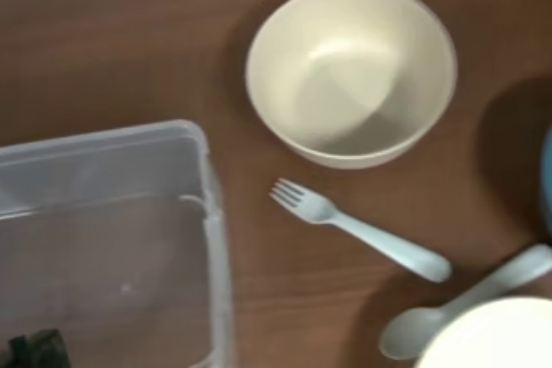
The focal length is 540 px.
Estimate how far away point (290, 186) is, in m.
0.466
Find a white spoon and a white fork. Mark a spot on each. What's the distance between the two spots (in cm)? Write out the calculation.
White spoon: pixel (408, 332), depth ≈ 41.4 cm
White fork: pixel (312, 208), depth ≈ 45.7 cm
Difference across the image ≈ 11.9 cm
Depth difference = 45.7 − 41.4 = 4.3 cm
Straight-line distance = √(difference across the image² + depth difference²) = √(11.9² + 4.3²) = 12.7 cm
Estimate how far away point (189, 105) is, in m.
0.513
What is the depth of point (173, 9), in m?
0.564
